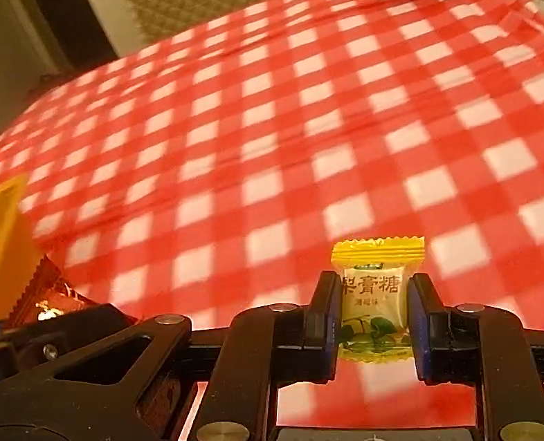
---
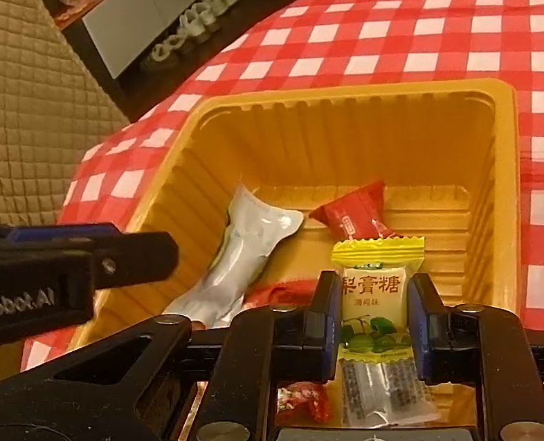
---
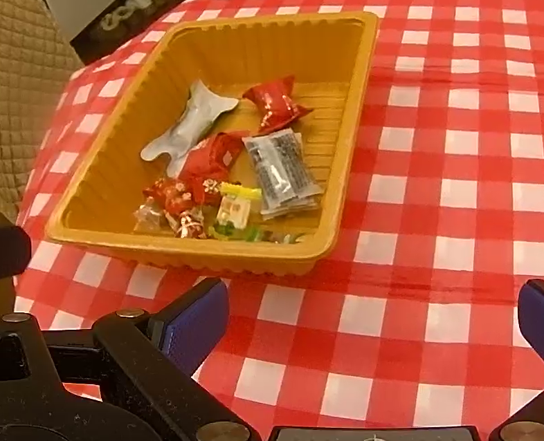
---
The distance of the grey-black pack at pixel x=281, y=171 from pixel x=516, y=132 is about 20cm.
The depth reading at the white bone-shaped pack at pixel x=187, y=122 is 46cm.
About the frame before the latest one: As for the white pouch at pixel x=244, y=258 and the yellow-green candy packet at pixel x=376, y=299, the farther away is the white pouch.
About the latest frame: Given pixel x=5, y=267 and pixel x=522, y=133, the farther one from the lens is pixel x=522, y=133.
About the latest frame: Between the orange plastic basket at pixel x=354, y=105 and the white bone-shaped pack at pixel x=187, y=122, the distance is 17cm.
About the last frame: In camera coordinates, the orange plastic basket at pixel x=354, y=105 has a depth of 36cm.
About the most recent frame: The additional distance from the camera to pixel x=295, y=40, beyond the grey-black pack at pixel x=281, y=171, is 7cm.
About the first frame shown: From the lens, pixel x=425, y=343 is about 10cm away.
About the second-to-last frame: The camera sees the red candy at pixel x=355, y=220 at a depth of 29cm.
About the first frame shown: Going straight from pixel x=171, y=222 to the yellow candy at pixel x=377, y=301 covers 28cm.
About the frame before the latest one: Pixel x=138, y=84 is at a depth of 221cm.
